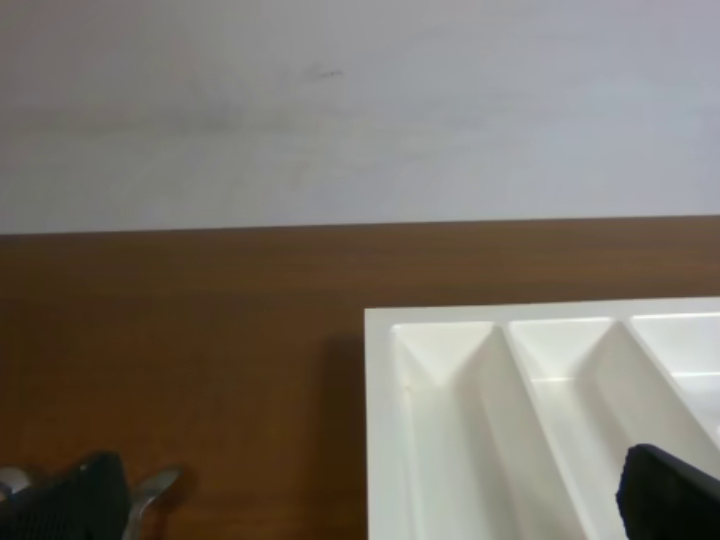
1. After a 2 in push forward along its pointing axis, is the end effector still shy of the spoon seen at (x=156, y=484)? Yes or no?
yes
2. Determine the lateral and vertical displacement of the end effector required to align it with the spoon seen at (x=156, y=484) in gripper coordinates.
left 125 mm, down 155 mm
